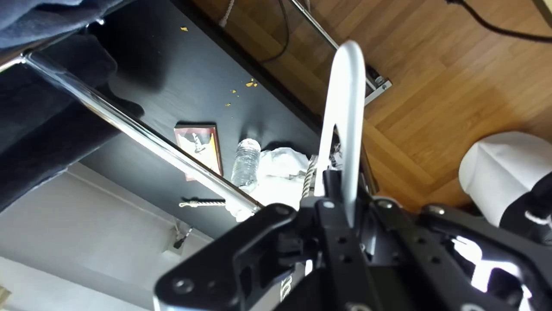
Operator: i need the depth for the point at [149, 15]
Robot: 26.0 in.
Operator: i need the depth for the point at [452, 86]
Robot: 47.9 in.
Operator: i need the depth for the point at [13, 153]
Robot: 17.0 in.
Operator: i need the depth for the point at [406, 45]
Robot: 44.0 in.
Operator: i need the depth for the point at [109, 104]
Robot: 13.1 in.
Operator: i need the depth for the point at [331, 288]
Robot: 3.0 in.
